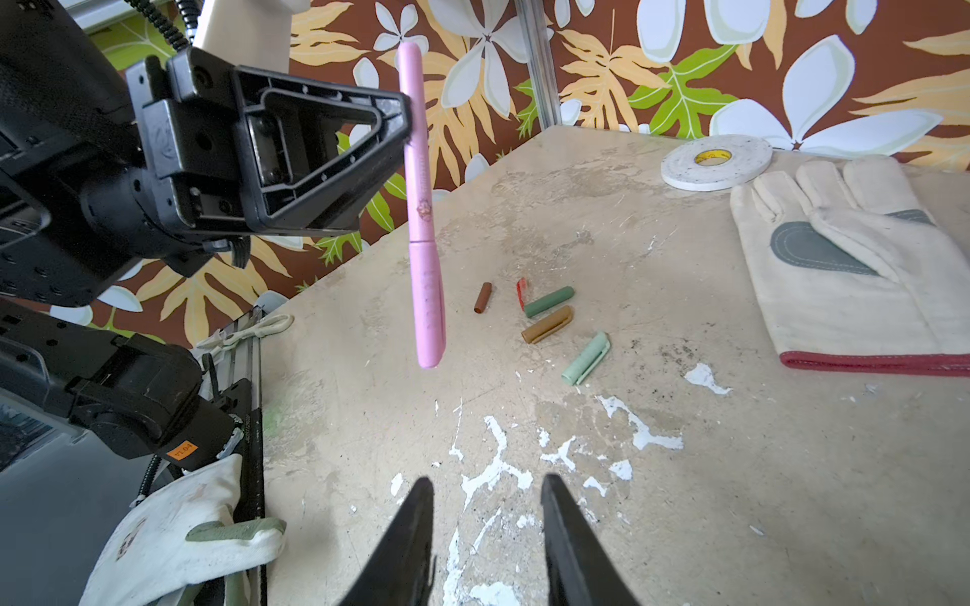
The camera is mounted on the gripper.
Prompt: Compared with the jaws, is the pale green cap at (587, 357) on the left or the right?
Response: Right

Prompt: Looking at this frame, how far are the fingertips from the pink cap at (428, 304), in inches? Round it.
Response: 3 inches

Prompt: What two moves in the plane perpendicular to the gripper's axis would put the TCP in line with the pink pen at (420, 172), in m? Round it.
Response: Left: 0.03 meters; up: 0.07 meters

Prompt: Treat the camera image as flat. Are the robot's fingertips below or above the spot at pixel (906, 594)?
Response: Above

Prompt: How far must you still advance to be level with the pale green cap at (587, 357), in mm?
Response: 194 millimeters

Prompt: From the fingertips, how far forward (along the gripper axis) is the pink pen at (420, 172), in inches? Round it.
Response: 4 inches

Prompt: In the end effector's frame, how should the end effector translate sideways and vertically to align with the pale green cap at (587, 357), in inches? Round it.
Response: Right: 4 inches; down: 4 inches

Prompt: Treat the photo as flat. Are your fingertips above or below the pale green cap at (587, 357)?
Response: Below

